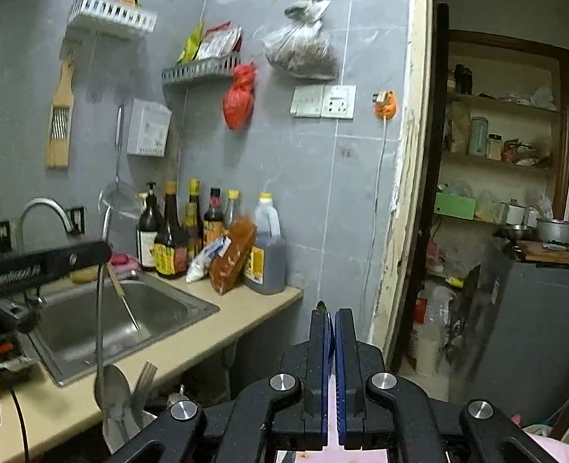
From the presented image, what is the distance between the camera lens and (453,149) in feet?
5.412

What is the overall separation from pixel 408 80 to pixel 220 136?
22.28 inches

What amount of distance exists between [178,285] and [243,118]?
0.477 m

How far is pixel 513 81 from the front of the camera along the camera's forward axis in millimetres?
1426

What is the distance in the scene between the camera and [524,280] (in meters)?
0.808

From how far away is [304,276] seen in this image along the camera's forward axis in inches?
32.89

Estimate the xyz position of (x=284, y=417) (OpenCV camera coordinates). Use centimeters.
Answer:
(-0.1, 4.6, 6.9)

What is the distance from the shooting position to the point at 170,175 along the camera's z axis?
1.019 metres

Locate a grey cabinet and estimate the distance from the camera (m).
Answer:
(543, 318), 0.779 m

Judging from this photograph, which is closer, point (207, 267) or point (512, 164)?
point (207, 267)

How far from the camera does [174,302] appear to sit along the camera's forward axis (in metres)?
0.723

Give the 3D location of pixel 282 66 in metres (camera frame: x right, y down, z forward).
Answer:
(-0.016, -0.400, 0.697)

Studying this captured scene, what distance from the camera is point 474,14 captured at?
1.345m

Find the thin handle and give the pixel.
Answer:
(99, 318)

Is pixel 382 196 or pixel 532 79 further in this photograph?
pixel 532 79

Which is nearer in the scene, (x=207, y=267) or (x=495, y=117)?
(x=207, y=267)

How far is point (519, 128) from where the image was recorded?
147.1 centimetres

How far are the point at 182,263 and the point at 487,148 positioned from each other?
5.722 ft

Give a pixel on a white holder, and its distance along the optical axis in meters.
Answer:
(118, 433), 0.209 meters

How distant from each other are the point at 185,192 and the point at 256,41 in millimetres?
525
